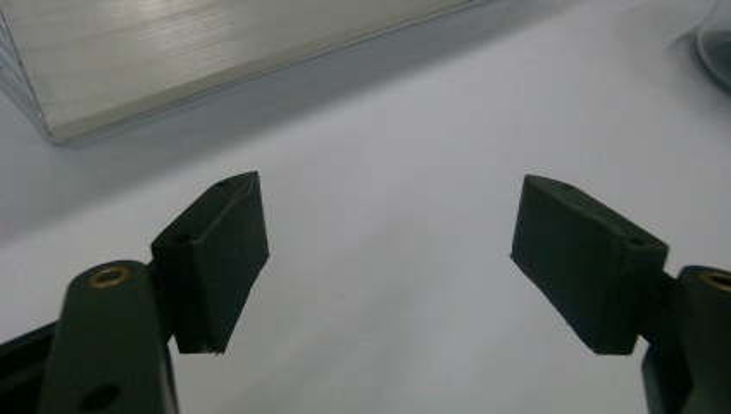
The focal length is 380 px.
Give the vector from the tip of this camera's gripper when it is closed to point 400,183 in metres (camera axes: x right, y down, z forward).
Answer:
(0.015, -0.009, 0.104)

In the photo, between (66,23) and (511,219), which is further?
(66,23)

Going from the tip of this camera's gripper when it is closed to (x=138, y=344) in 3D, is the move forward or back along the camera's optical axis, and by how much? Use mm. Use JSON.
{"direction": "back", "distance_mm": 52}

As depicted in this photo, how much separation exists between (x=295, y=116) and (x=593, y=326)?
19.4cm

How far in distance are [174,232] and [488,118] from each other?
221mm

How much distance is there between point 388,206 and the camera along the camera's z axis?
0.203 metres

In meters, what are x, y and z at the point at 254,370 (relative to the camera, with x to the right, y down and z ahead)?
(-0.045, 0.066, 0.152)

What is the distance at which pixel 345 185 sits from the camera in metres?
0.207

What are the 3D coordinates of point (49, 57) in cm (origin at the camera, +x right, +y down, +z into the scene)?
(-18.4, -8.7, 21.6)

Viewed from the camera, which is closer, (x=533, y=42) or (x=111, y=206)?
(x=111, y=206)

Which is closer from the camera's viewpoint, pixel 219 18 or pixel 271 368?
pixel 271 368

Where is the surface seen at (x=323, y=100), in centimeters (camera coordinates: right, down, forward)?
(-2.7, -6.8, 24.0)

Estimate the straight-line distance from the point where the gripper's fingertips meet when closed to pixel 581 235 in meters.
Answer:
0.051

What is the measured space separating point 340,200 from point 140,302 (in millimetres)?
140

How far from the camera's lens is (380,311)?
0.171 metres

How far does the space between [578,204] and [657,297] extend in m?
0.024

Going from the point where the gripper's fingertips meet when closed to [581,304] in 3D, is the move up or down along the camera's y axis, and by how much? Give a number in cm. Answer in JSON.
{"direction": "down", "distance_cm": 2.6}

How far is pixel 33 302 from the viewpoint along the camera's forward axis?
15.5cm

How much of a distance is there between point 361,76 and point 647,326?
0.222 m

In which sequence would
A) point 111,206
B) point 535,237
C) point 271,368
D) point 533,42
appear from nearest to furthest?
1. point 535,237
2. point 271,368
3. point 111,206
4. point 533,42

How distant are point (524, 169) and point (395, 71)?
0.364 ft

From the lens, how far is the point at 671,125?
0.268 metres

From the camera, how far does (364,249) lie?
18.8cm

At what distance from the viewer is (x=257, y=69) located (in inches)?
9.34

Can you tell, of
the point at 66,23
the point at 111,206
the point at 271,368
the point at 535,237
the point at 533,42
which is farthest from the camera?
the point at 533,42

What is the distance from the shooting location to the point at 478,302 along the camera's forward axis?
179 mm

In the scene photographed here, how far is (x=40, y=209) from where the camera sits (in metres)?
0.178
